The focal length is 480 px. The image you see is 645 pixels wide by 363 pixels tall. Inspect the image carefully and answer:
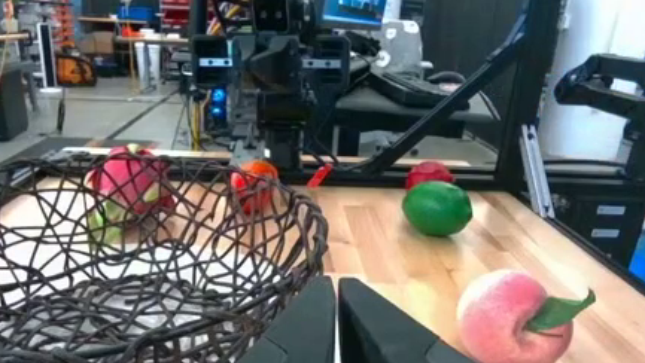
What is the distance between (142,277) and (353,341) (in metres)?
0.321

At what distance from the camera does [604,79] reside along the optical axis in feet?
2.765

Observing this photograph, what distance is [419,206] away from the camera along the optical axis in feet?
1.607

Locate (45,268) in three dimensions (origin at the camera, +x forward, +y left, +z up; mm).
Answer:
(372, 224, -70)

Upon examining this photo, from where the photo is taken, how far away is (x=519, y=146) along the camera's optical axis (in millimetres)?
683

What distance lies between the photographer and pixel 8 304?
32.6 centimetres

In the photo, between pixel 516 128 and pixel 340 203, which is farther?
pixel 516 128

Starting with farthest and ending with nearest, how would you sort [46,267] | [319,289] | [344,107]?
[344,107] → [46,267] → [319,289]

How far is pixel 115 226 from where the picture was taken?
41.6cm

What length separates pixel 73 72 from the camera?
13.562 ft

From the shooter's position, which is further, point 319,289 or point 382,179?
point 382,179

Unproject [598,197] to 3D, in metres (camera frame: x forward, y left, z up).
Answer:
(0.749, -0.414, -0.025)

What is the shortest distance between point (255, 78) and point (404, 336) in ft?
1.600

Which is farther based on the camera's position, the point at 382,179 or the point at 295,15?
the point at 382,179

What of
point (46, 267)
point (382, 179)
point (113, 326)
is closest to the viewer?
point (113, 326)

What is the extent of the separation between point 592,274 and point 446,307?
6.15 inches

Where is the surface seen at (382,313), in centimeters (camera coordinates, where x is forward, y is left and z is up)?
(8.5, -1.0, -2.3)

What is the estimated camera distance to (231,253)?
1.368 feet

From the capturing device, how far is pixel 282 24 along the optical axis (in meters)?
0.500

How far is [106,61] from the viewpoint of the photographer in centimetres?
425.8

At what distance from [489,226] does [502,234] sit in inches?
0.70

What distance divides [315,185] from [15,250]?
32.7 cm
